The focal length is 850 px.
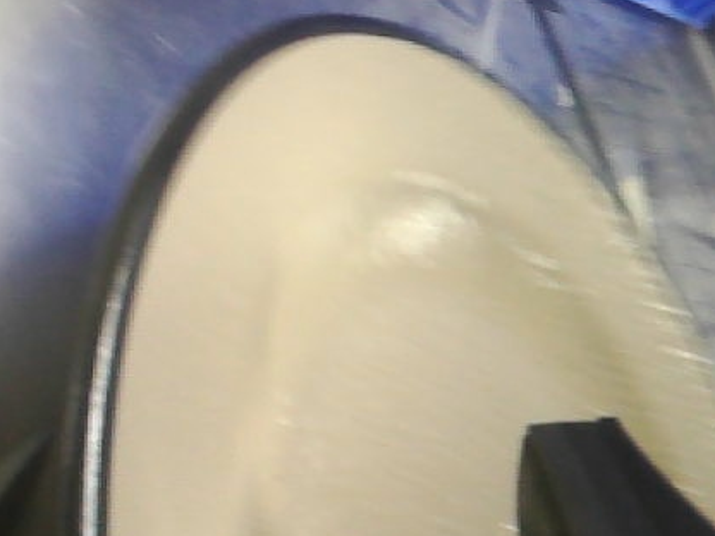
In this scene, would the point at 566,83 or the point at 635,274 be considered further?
the point at 566,83

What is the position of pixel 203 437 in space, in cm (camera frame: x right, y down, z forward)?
(-2.2, 2.4, 12.1)

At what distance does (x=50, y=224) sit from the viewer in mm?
170

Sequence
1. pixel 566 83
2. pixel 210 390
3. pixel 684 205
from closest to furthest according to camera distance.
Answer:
pixel 210 390 → pixel 566 83 → pixel 684 205

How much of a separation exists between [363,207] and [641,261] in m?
0.090

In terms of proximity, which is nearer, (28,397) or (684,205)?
(28,397)

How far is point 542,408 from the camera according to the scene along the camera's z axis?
0.210m

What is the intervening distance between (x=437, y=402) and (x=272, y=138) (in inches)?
2.94

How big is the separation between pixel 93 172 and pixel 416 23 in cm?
17.6

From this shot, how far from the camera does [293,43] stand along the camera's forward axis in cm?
14.7

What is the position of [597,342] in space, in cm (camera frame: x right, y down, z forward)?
(6.3, 2.0, 22.5)

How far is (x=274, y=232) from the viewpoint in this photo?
150mm

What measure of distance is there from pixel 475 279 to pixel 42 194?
102 millimetres

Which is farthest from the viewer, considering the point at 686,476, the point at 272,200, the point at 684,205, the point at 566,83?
the point at 684,205

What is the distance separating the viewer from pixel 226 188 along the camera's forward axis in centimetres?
13.2

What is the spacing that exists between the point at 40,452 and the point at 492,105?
136 mm

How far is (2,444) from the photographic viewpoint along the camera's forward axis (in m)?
0.145

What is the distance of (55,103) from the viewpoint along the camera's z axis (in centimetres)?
18.2

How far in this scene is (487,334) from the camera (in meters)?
0.208

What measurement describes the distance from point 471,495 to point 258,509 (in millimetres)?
62

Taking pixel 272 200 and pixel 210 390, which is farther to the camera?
pixel 272 200

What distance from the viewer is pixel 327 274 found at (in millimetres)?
170

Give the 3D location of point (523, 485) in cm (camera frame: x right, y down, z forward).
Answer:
(2.0, 2.6, 10.2)
